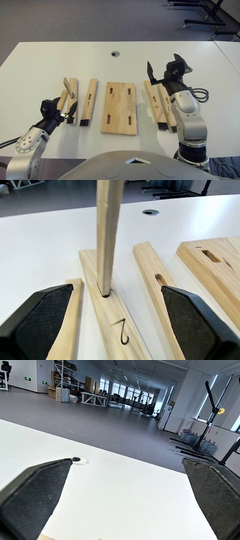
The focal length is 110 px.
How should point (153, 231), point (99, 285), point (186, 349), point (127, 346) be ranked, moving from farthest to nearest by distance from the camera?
point (153, 231) → point (99, 285) → point (127, 346) → point (186, 349)

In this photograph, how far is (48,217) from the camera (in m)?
0.396

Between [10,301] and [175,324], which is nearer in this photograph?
[175,324]

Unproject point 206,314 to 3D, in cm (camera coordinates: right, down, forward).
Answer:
(4.2, 1.7, 5.5)

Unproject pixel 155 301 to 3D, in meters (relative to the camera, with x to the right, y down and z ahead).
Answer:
(0.048, 0.032, 0.153)

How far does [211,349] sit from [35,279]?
0.818 ft

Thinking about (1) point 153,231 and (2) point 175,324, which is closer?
(2) point 175,324

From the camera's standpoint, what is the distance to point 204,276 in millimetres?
179

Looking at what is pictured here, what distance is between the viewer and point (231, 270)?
0.169 m

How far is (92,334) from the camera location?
5.55 inches

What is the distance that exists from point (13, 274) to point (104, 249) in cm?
22.0

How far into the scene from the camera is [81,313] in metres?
0.159

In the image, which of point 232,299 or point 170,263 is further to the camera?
point 170,263

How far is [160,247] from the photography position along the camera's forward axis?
0.857ft

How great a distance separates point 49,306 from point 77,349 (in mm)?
91

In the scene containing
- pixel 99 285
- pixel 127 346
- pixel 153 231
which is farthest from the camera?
pixel 153 231

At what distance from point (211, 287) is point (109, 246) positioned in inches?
6.57

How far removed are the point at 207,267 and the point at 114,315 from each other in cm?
15.8

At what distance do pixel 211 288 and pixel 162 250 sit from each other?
12.0cm

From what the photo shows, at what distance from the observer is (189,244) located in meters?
0.216

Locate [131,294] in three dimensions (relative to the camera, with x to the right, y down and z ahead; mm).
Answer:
(18, 25, 177)

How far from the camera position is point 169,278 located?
0.168 metres

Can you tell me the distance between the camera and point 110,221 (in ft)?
0.278
